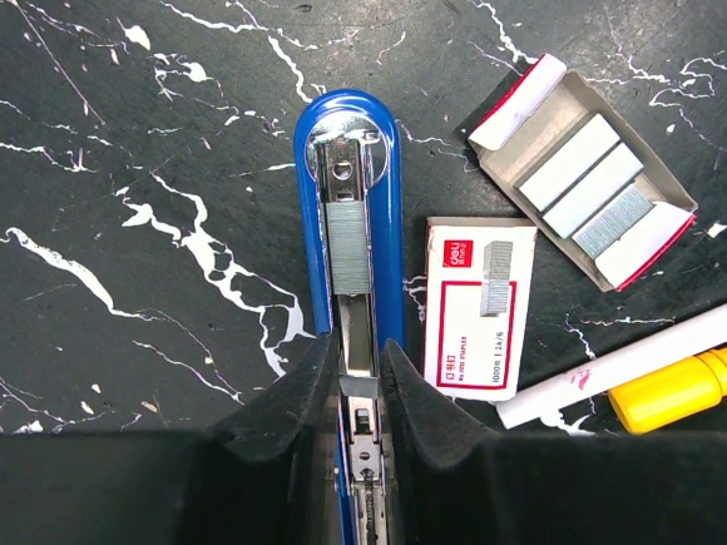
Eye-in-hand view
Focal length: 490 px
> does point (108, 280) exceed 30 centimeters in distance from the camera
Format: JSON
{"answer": false}
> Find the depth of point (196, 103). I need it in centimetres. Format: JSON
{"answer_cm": 17.4}
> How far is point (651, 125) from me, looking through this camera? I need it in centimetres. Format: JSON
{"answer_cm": 17.1}
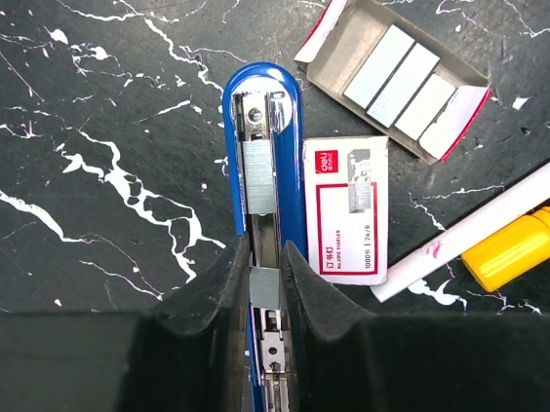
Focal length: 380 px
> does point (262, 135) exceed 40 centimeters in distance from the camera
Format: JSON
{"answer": false}
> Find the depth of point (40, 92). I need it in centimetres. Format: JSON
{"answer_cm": 19.0}
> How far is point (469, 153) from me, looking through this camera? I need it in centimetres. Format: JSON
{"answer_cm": 17.8}
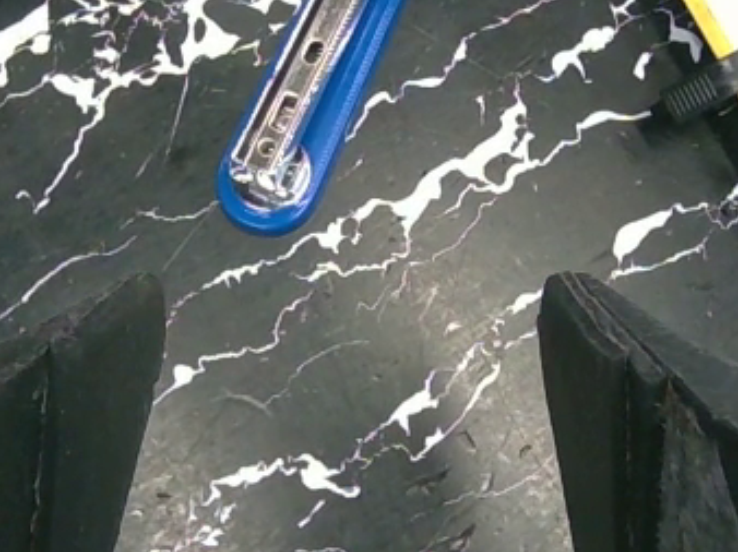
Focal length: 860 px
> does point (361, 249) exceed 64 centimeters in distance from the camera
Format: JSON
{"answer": false}
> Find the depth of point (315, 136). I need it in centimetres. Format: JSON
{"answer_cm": 30.3}
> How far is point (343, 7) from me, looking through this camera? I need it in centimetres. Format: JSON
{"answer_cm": 29.0}
